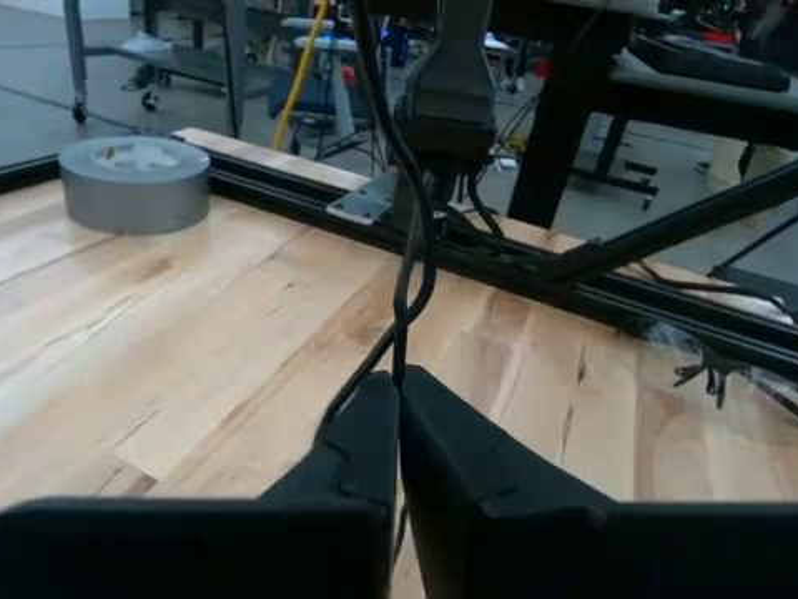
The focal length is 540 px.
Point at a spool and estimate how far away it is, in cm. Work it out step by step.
Pixel: (135, 177)
Endpoints: (64, 185), (208, 185)
Apparent size = 208 − 64 = 144 px
Physical size ≈ 12.5 cm
Distance = focal length × physical size ÷ apparent size = 540 × 12.5 ÷ 144 = 46.9 cm
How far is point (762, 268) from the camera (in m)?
2.468
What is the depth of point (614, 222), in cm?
273.7
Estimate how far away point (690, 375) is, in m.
0.377
